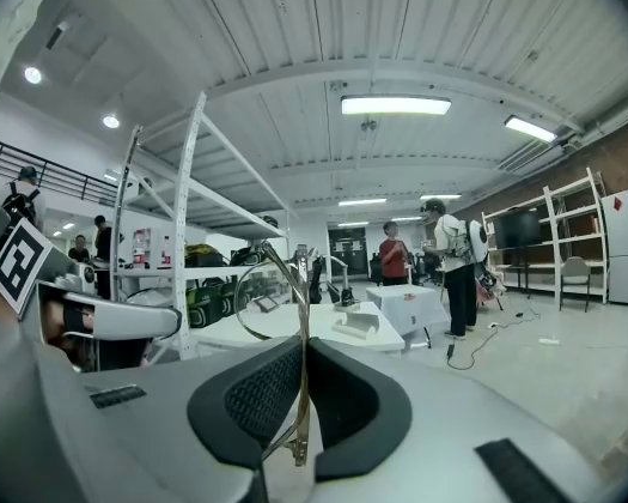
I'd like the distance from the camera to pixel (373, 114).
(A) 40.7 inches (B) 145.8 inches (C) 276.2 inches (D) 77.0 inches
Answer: D
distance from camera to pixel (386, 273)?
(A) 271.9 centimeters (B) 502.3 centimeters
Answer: A
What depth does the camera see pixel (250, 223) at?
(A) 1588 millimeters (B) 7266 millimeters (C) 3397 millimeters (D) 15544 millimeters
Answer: A
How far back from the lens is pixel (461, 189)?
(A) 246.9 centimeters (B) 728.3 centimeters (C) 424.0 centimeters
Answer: C
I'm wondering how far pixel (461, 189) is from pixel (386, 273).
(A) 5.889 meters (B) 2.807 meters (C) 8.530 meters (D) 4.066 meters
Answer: D
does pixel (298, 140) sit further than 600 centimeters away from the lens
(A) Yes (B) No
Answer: B
